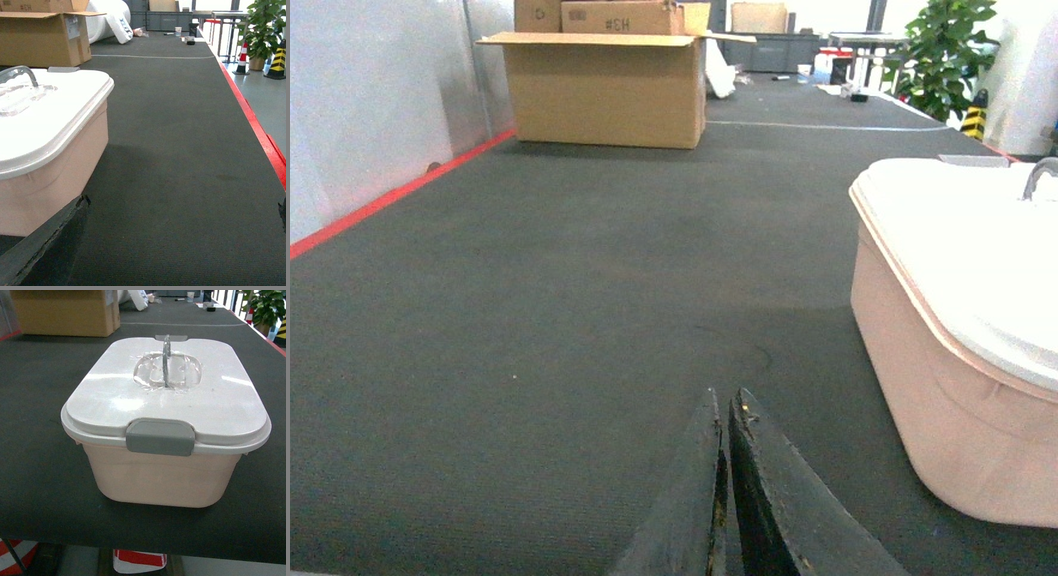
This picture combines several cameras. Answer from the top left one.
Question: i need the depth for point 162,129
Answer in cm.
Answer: 64.3cm.

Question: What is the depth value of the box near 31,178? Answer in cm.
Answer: 27.3cm.

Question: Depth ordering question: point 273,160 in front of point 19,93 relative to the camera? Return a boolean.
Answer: False

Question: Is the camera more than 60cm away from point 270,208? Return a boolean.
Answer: False

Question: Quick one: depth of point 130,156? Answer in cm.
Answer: 52.7cm.

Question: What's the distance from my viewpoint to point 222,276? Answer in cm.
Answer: 28.8cm.

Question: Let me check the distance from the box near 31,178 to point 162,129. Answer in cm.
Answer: 41.7cm.

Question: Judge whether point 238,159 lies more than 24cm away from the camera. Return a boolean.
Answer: True

